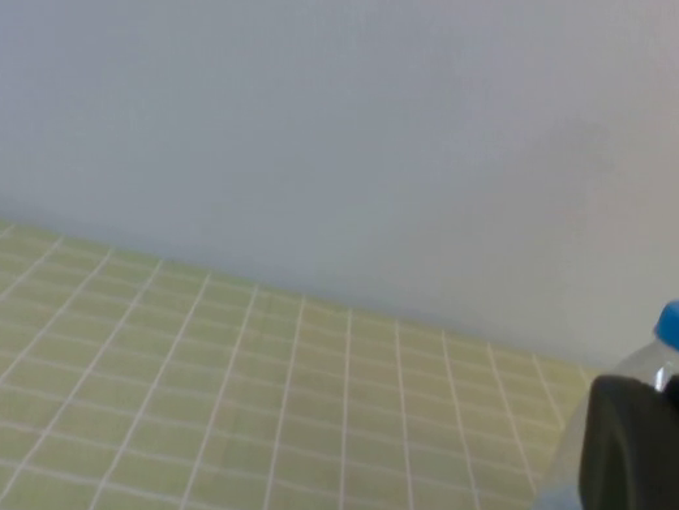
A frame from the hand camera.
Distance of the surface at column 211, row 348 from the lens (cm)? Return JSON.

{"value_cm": 65}

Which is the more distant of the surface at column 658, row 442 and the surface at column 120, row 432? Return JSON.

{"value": "surface at column 120, row 432"}

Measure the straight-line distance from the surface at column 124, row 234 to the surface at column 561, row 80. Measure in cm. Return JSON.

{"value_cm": 45}

